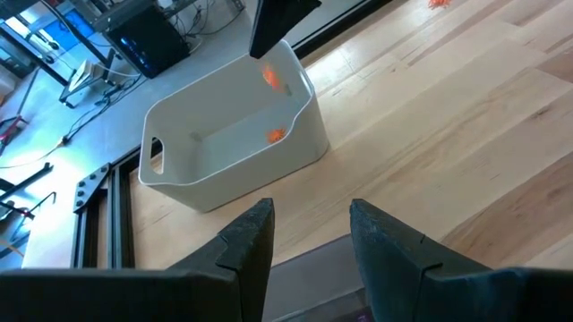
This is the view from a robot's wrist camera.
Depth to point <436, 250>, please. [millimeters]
68 millimetres
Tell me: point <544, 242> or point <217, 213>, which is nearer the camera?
Point <544, 242>
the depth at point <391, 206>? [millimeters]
259 millimetres
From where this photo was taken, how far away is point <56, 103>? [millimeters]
3248 millimetres
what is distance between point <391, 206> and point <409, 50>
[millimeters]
219 millimetres
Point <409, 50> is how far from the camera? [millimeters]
365 millimetres
